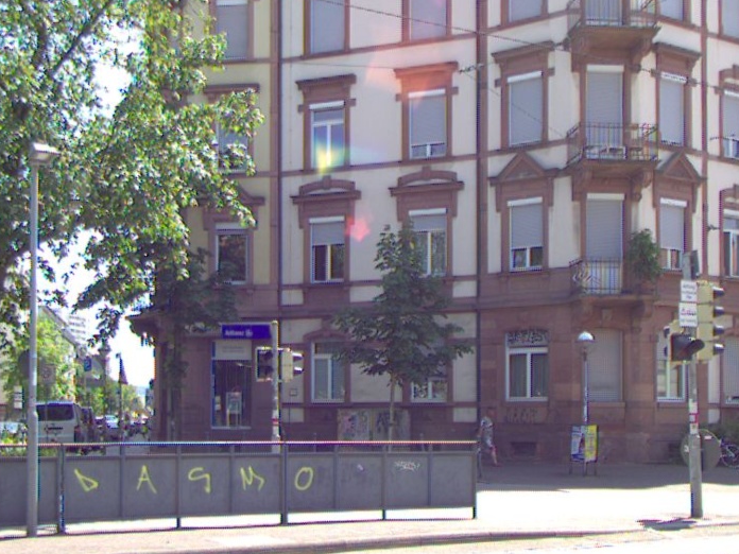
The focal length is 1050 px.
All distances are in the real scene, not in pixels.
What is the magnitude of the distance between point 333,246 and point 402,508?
25625 mm

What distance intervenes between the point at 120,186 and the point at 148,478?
8.33 meters

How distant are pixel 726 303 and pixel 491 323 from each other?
751 centimetres

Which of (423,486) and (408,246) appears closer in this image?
(423,486)

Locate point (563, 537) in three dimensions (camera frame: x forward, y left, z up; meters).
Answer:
(12.17, -2.26, -2.94)

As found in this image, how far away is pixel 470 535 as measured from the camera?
38.9 feet

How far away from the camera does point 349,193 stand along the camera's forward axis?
33.9 metres

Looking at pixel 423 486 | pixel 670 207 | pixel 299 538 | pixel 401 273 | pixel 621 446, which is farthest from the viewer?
pixel 670 207

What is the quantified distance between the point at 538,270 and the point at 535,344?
210 centimetres

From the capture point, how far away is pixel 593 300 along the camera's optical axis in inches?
1211

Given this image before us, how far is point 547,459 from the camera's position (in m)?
28.8

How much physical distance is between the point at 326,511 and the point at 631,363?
63.5 ft

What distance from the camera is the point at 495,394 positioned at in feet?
103

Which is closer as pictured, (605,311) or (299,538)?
(299,538)

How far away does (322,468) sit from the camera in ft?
43.2

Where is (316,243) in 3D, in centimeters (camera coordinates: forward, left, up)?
(3733, 190, 112)

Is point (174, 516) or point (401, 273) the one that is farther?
point (401, 273)

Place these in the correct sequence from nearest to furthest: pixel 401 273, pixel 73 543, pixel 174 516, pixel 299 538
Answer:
pixel 73 543, pixel 299 538, pixel 174 516, pixel 401 273

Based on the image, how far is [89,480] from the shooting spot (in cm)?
1160

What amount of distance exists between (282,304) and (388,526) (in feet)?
75.1

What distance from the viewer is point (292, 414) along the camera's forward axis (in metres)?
33.7

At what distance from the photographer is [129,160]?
55.1ft

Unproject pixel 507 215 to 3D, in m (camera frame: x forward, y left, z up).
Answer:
(32.05, -4.08, 1.71)
